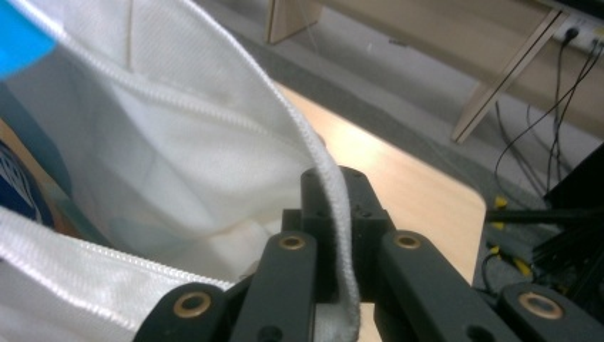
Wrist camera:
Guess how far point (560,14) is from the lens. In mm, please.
Close to 1173 millimetres.
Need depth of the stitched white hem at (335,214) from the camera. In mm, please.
Estimated at 79 millimetres.
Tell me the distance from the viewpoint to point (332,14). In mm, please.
The camera is 2454 millimetres from point (332,14).
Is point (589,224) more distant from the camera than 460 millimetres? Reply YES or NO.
YES
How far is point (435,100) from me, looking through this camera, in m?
1.975 metres or so.
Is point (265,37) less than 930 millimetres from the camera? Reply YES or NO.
NO
